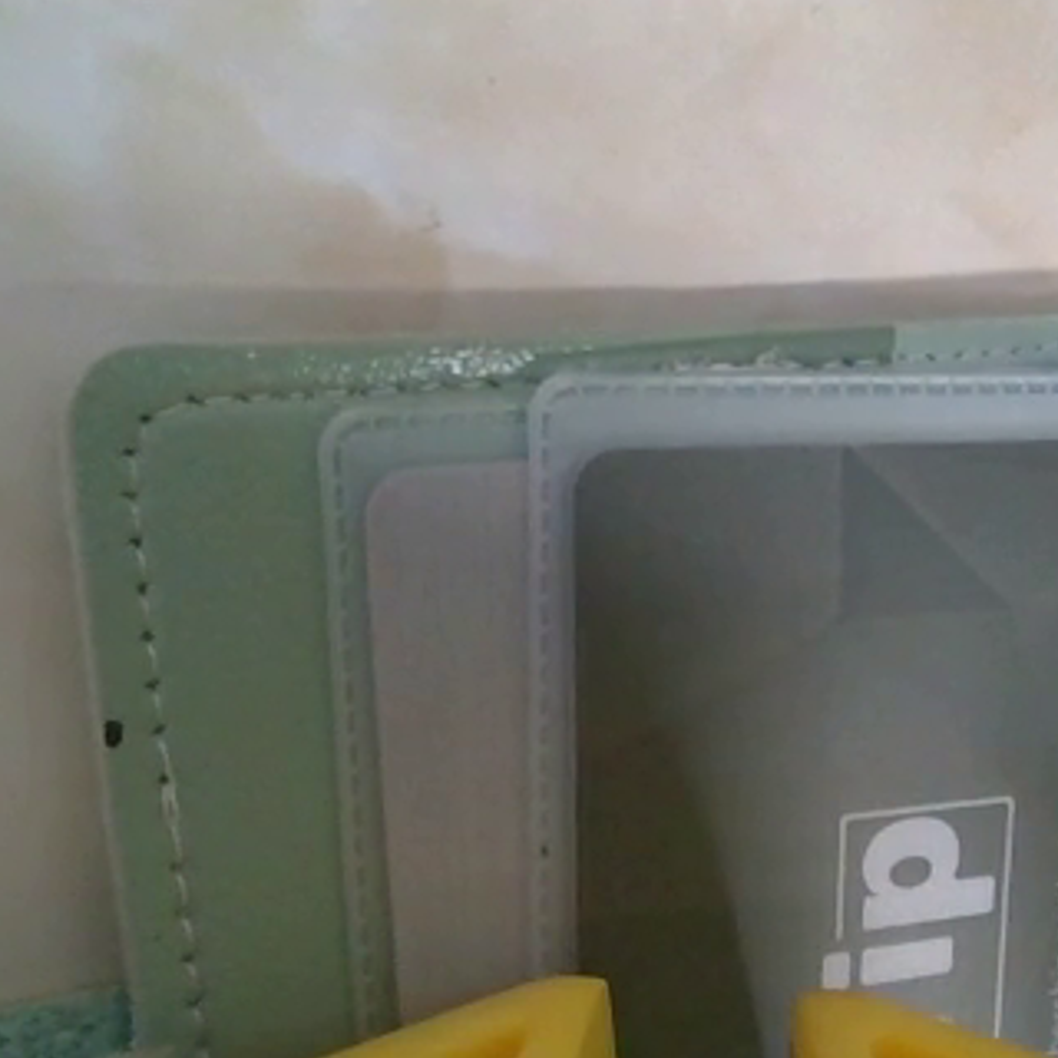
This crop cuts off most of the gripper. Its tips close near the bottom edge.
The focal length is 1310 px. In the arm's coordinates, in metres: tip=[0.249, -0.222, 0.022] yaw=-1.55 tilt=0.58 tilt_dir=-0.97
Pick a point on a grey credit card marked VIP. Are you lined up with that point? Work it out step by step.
Grey credit card marked VIP: pixel (920, 867)
Going straight down, the gripper lands at: (677, 1027)
Gap right in the picture ≈ 0.021 m
Gap up in the picture ≈ 0.009 m
Picture right, in the arm's axes = (cos(yaw), sin(yaw)) = (cos(-1.55), sin(-1.55)) = (0.021, -1.000)
Picture up, in the arm's axes = (-sin(yaw), cos(yaw)) = (1.000, 0.021)
Move = gap right * picture right + gap up * picture up = 0.021 * (0.021, -1.000) + 0.009 * (1.000, 0.021) = (0.009, -0.021) m
Target = tip + move = (0.249, -0.222) + (0.009, -0.021) = (0.258, -0.243) m
Distance to move = sqrt(0.009^2 + (-0.021)^2) = 0.023 m
Lined up (within 0.02 m)? 0.023 >= 0.02, so no
